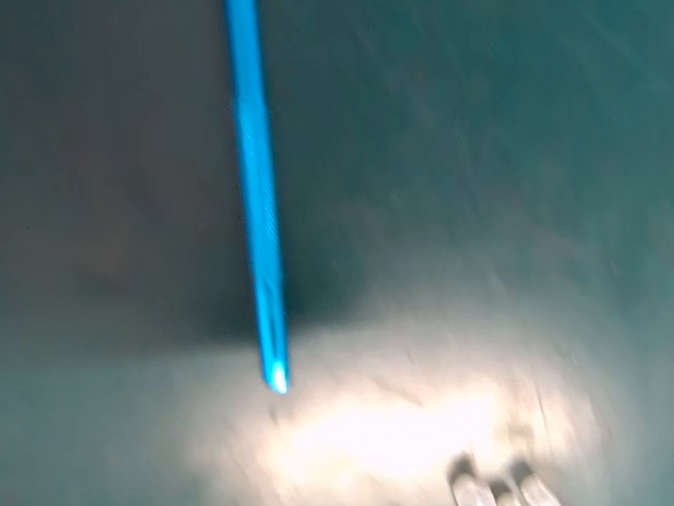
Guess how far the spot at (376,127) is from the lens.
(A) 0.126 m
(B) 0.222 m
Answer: A
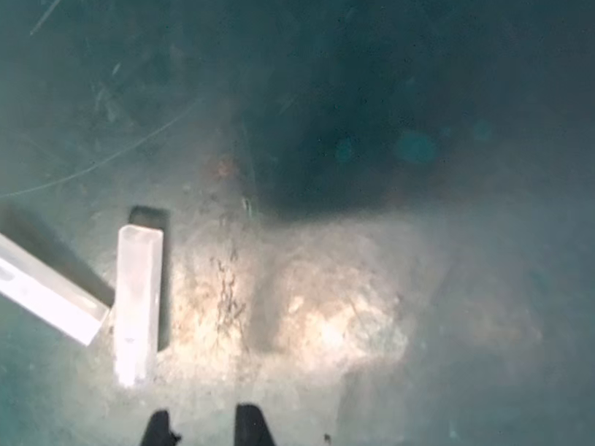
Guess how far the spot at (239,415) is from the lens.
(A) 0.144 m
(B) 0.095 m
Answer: B
